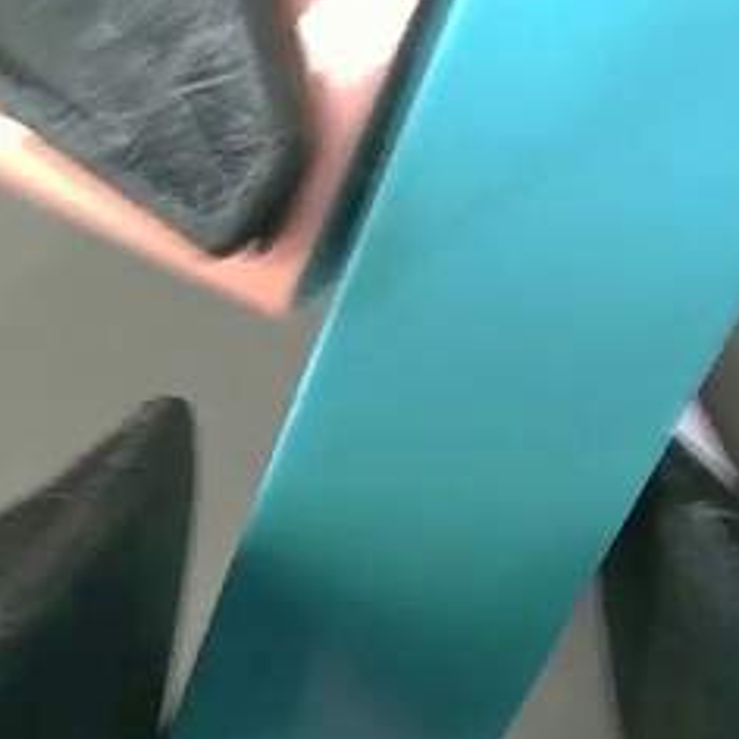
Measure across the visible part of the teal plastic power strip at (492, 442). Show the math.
Actual size: about 2.9 cm
Edge pixels: (316, 349), (624, 512)
Size in pixels = sqrt((624 - 316)^2 + (512 - 349)^2) = 348 px
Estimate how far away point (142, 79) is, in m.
0.091
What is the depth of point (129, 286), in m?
0.271
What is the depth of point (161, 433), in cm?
12.8
